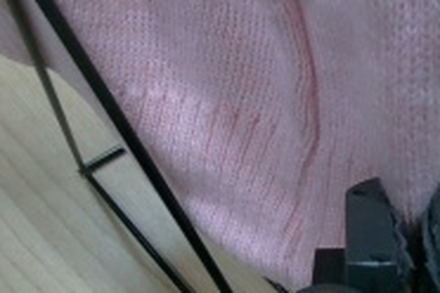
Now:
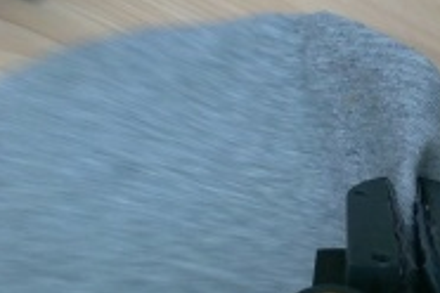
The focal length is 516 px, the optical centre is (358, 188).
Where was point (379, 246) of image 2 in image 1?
on the gripper
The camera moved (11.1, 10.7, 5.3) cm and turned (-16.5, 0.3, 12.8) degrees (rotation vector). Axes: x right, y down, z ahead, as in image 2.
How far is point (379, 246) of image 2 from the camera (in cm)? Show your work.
In image 1: it moves with the camera, so can't triangulate
Depth by eye ≈ 8.3 cm
